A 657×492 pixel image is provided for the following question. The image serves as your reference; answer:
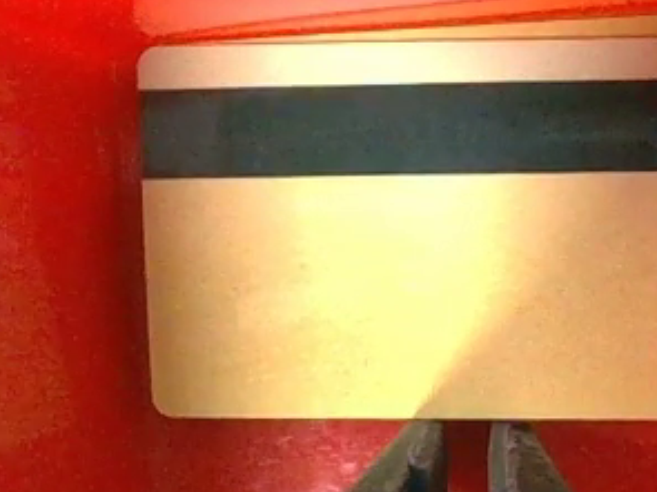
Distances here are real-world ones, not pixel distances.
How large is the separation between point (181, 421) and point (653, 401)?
2.82 inches

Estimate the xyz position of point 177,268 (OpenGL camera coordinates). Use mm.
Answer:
(-21, -3, -144)

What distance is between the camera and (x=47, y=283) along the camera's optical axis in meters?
0.129

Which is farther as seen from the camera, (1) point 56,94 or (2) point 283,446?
(2) point 283,446

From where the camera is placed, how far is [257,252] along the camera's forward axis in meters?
0.141

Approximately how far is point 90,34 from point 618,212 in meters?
0.072

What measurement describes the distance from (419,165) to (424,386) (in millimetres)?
31

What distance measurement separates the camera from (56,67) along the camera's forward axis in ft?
0.429

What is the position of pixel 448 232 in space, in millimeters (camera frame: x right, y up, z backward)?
(17, 2, -135)

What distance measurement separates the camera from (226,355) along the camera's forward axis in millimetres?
144

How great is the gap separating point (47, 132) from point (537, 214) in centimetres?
6.4

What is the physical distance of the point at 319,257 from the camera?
139mm

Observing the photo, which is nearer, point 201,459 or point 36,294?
point 36,294

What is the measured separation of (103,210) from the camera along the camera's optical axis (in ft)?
0.464

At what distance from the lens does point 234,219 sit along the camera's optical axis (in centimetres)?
14.2

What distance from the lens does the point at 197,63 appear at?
0.142 meters

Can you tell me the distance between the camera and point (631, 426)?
0.451 feet

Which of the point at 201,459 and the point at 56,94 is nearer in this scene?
the point at 56,94

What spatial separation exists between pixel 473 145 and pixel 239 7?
35 millimetres

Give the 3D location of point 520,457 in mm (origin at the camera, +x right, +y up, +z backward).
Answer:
(24, -27, -119)

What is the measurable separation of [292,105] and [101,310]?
0.039m
